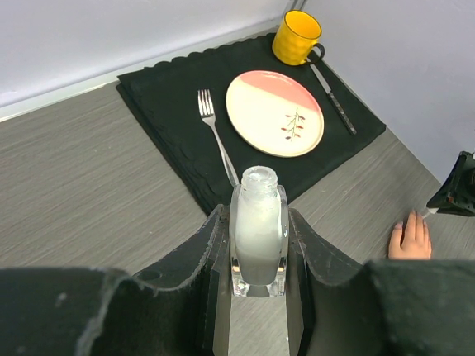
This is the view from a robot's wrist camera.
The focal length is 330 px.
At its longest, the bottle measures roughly 0.05 m.
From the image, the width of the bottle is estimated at 0.02 m.
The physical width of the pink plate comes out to 0.20 m.
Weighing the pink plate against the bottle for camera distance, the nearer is the bottle.
